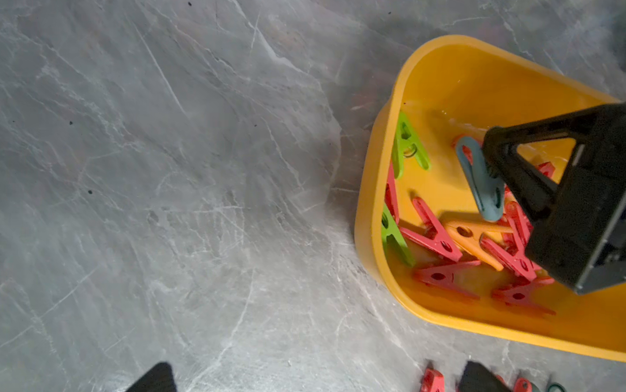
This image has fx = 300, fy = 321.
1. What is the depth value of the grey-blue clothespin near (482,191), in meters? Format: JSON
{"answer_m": 0.196}
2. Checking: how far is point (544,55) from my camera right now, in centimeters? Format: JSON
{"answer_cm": 28.5}
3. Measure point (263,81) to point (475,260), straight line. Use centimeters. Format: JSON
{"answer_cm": 21.0}
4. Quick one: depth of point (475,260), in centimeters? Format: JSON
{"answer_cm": 23.0}
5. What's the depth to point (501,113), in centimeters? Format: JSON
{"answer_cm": 23.2}
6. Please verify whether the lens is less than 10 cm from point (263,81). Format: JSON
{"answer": false}
